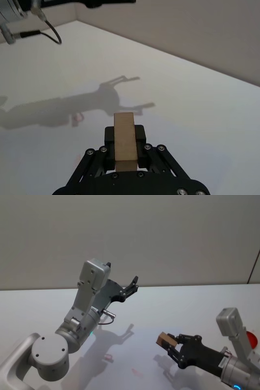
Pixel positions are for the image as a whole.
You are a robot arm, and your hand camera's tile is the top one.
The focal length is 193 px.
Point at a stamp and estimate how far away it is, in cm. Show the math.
Location: (124, 140)
Edge pixels: (114, 141), (136, 141)
Size in pixels = 136 − 114 = 22 px
True size ≈ 1.7 cm
Depth = focal length × true size ÷ size in pixels = 193 × 1.7 ÷ 22 = 14.9 cm
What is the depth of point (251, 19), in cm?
33.6
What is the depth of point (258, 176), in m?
0.24
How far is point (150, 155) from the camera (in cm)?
13.6
